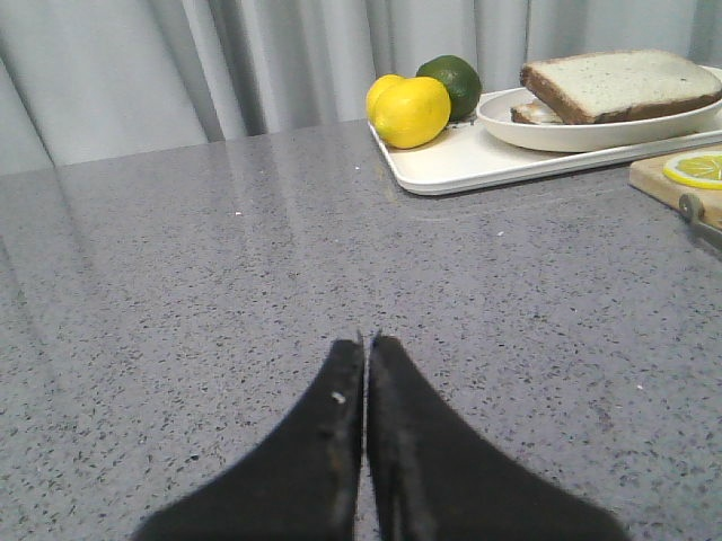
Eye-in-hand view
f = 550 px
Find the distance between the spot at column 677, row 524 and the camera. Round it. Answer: Around 6 inches
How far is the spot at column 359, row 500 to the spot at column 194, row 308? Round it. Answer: Around 6 inches
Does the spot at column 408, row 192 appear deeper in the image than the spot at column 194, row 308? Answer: Yes
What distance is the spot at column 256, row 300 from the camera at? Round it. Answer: Around 12 inches
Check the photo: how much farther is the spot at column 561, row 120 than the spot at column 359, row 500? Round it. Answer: Around 11 inches
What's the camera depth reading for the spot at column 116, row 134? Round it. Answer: Around 27 inches
